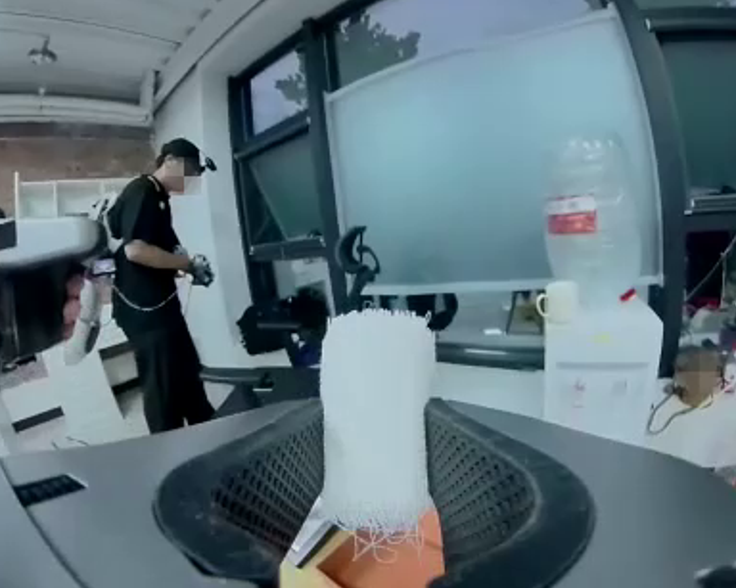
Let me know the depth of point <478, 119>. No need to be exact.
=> around 1.1 m
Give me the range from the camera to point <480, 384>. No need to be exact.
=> around 1.3 m
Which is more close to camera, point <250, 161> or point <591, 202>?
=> point <591, 202>
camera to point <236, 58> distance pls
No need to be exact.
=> around 1.6 m
